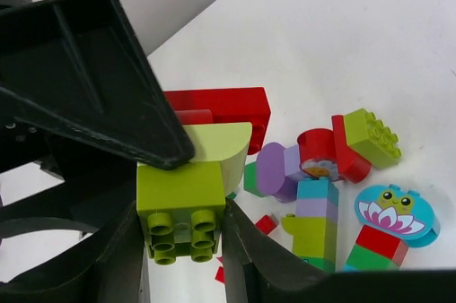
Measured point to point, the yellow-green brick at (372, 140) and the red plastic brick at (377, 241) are 86 millimeters apart.
